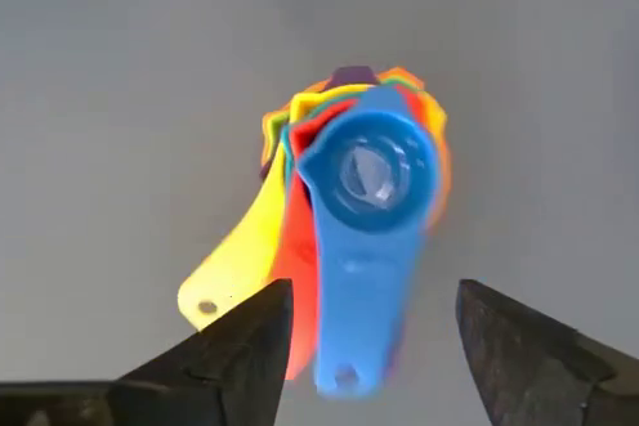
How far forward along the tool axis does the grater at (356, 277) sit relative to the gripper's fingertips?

Not in this picture

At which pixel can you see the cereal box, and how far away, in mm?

Not in frame

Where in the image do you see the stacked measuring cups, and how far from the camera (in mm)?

(360, 183), 178 mm

